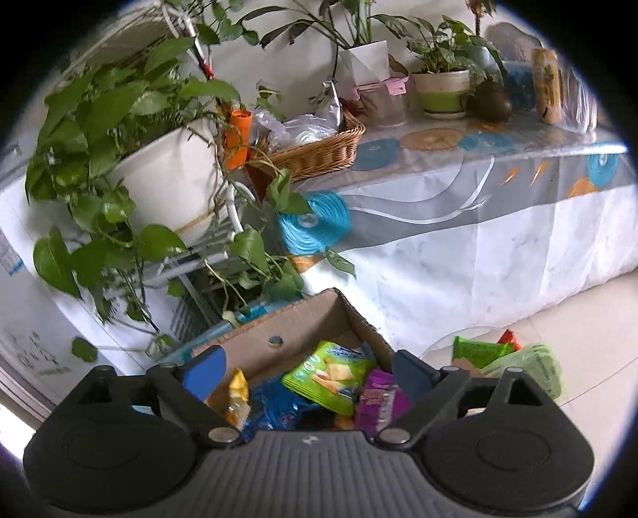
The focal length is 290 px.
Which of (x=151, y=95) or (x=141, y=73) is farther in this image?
(x=141, y=73)

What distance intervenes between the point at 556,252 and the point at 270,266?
1.818ft

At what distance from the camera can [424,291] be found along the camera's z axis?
0.499m

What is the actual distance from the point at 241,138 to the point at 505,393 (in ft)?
1.438

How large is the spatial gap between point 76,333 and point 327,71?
0.722 meters

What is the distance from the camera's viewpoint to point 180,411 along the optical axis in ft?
0.202

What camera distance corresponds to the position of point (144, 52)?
0.397 metres

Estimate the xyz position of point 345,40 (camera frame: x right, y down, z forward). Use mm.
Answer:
(76, -488, 479)

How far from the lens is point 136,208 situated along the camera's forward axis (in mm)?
311

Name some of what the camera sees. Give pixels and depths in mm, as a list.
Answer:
- long table (479,207): 396 mm
- yellow waffle packet (237,393): 274 mm
- wicker basket (319,152): 419 mm
- white pot (168,179): 326 mm
- green America cracker packet (327,375): 271 mm
- open cardboard box (303,319): 349 mm

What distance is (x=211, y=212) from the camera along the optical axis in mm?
387

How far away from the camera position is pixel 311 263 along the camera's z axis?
1.460ft

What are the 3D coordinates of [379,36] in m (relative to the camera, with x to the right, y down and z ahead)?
(0.142, -0.480, 0.450)

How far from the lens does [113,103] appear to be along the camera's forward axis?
22.1 cm

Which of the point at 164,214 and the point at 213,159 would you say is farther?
the point at 213,159

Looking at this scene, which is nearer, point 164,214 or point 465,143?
point 164,214

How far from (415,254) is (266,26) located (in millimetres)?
560

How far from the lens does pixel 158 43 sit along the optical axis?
1.309ft
